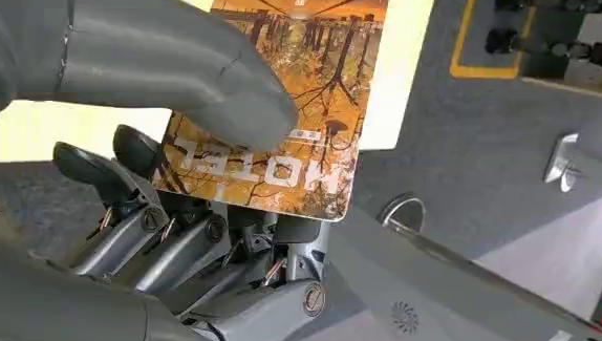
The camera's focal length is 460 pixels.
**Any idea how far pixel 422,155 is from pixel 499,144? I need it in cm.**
73.3 cm

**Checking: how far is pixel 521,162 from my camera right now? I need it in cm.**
279.6 cm

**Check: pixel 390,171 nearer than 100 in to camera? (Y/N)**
Y

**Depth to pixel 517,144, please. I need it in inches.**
105.2 in

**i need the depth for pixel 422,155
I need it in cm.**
205.2 cm

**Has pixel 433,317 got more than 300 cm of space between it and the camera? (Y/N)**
N

